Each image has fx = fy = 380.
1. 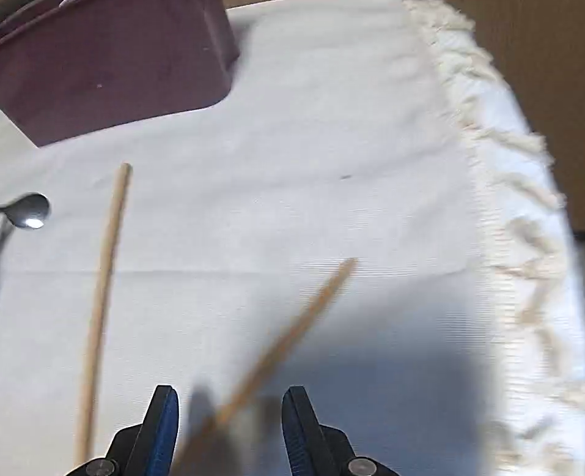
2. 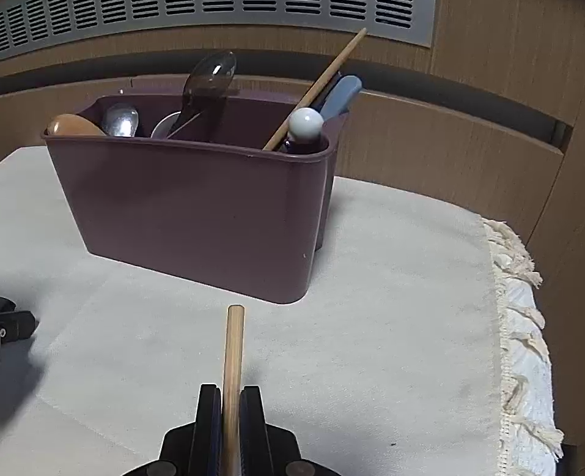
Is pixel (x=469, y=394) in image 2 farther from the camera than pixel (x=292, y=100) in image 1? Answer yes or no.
no
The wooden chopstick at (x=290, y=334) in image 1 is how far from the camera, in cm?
14.1 centimeters
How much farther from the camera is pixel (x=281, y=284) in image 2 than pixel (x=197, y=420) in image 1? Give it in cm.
10.0 centimeters
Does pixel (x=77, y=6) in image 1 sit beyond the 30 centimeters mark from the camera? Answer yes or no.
no
